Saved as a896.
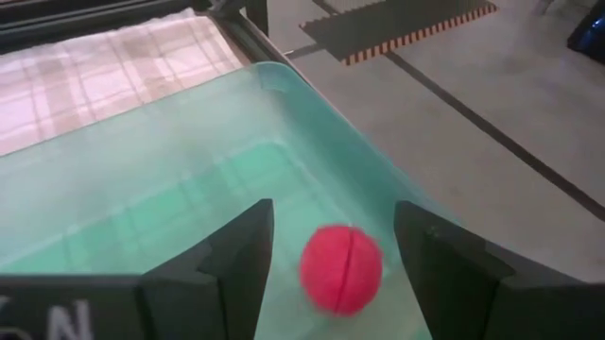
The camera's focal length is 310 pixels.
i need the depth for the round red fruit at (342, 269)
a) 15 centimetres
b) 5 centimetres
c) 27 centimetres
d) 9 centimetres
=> a
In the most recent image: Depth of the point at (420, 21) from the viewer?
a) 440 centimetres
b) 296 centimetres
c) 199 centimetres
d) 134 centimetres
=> c
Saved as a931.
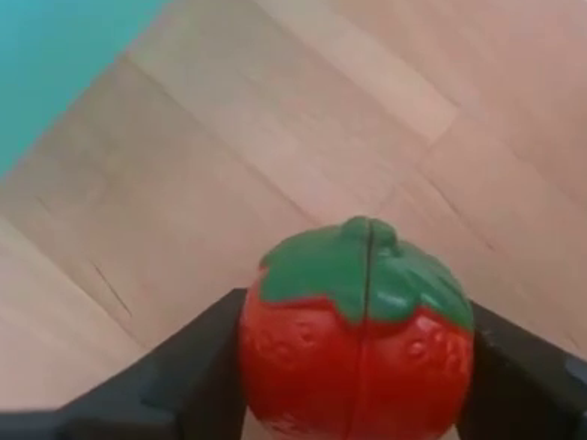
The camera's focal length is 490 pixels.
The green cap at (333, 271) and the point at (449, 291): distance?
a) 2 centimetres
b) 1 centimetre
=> a
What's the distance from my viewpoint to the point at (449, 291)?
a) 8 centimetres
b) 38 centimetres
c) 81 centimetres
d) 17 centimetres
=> a
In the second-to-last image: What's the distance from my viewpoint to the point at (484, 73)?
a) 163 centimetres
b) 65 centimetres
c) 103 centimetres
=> a
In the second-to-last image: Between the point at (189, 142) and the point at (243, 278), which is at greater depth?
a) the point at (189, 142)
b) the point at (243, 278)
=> a
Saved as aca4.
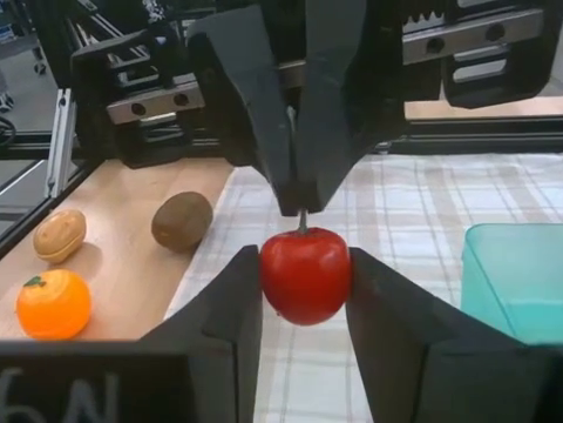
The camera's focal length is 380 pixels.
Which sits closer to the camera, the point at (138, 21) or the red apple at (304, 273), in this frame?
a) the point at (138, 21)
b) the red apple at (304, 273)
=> b
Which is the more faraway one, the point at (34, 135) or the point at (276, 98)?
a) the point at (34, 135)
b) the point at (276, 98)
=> a
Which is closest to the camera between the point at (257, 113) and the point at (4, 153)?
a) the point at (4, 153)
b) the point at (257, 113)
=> b
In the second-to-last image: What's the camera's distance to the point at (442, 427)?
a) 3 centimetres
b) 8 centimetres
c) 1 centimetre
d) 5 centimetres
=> b
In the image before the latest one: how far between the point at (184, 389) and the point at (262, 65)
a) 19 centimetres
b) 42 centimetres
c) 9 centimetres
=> c
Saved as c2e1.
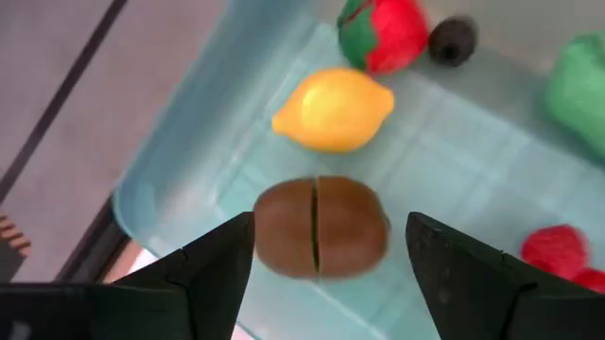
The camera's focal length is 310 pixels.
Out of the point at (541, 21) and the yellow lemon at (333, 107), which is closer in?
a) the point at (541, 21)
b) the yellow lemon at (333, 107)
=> b
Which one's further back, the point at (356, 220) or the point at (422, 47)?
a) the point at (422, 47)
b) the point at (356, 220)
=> a
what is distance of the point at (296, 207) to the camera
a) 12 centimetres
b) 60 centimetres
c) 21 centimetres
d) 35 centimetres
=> a
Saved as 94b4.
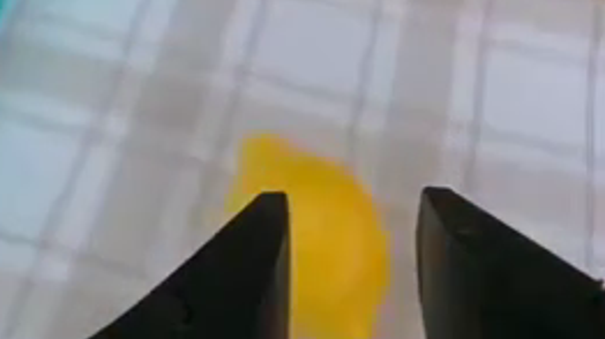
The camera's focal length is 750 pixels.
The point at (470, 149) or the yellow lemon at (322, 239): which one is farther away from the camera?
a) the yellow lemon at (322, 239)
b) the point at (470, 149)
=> b
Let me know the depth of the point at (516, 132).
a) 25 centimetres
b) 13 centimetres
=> a
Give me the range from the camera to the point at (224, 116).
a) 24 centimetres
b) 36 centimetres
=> a
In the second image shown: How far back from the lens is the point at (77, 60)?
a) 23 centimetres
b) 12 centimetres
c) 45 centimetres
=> b
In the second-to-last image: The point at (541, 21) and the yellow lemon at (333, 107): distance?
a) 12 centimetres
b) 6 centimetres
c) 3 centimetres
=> a
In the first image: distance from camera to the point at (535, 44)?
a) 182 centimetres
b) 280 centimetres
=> a
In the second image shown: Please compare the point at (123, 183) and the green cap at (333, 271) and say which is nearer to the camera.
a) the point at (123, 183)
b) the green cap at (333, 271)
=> b
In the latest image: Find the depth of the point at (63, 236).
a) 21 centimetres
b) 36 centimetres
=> a
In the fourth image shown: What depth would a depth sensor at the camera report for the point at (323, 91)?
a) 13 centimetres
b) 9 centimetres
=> a
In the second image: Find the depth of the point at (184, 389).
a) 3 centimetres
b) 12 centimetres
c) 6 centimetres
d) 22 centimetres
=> c
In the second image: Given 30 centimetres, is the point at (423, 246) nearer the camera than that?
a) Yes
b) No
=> a
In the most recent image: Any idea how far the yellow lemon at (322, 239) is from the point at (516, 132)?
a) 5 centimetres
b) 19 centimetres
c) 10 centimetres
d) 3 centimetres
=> c
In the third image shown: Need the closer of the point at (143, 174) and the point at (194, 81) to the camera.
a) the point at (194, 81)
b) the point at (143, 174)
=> a
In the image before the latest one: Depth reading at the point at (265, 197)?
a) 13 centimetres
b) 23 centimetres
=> a
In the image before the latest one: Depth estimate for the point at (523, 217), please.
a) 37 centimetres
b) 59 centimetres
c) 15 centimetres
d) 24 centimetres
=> c
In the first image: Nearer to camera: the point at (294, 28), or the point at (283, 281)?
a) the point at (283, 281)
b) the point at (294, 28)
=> a
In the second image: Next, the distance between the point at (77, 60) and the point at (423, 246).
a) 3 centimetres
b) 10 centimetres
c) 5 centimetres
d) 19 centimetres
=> b
